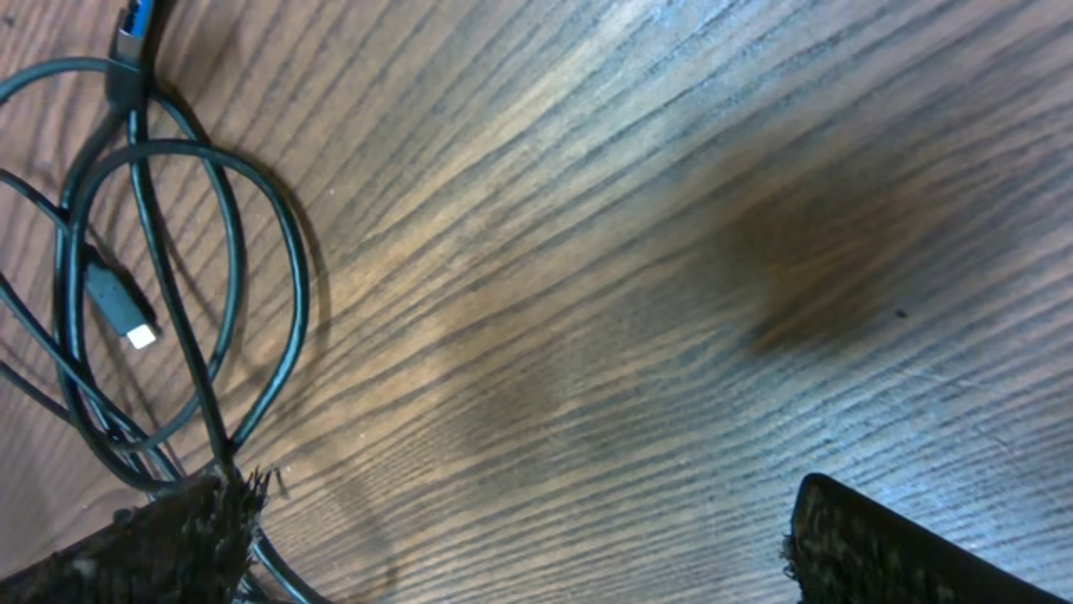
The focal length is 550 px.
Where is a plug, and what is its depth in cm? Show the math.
Position in the image: (118, 296)
Endpoints: (87, 250), (148, 344)
Span in pixels = √((148 − 87)² + (344 − 250)²) = 112 px
Real span ≈ 4.2 cm
Depth = focal length × real span ÷ span in pixels = 550 × 4.2 ÷ 112 = 20.6 cm
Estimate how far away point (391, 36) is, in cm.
13.7
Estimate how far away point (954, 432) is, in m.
0.115
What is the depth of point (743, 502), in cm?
13.7
